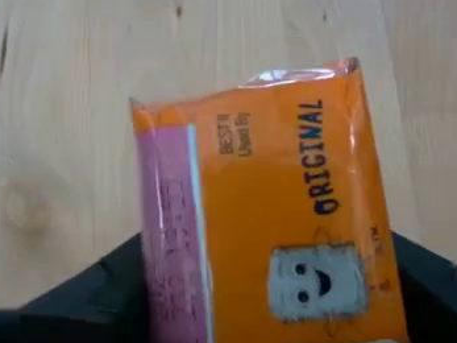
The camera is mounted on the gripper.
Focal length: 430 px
Query: What is the distance between the camera and the orange packet at (265,240), in inches? Answer in JSON.
Result: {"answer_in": 2.5}
Query: Tell me if the spot at pixel (162,218) is farther away than the spot at pixel (344,28). Answer in JSON.
Result: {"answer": false}
Query: What distance is the spot at pixel (24,251) from the camera at, in inches? Answer in JSON.
Result: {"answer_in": 7.5}
Query: Estimate how far from the lens the spot at pixel (70,108) is. Use inches. Answer in JSON.
Result: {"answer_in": 7.8}
Query: What's the camera depth reading for the spot at pixel (178,237), in inches? Answer in JSON.
Result: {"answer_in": 2.6}
Query: What's the z-distance of the spot at pixel (432,230) from the camera, in inches? Answer in JSON.
Result: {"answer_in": 7.3}
Query: Give me the depth of the spot at pixel (299,326). Use inches. Answer in JSON.
Result: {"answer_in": 2.4}
